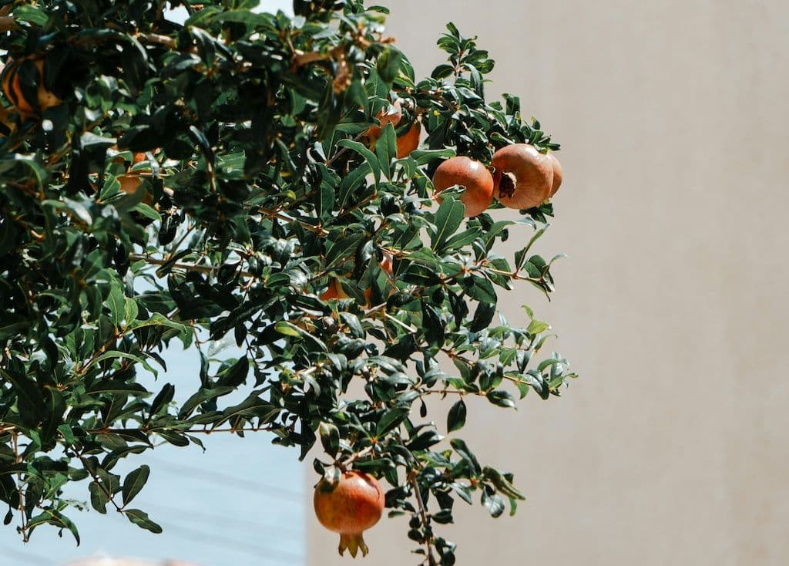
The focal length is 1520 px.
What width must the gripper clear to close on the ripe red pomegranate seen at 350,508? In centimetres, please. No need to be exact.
Around 8 cm
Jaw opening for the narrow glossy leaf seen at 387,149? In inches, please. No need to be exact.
Around 1 in
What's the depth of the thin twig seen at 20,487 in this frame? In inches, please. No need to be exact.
Around 77 in
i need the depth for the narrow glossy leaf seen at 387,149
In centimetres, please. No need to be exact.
Around 183 cm
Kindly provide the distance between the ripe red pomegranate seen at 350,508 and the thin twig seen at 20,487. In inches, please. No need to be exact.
Around 19 in
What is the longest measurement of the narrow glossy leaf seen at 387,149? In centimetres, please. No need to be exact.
Around 7 cm
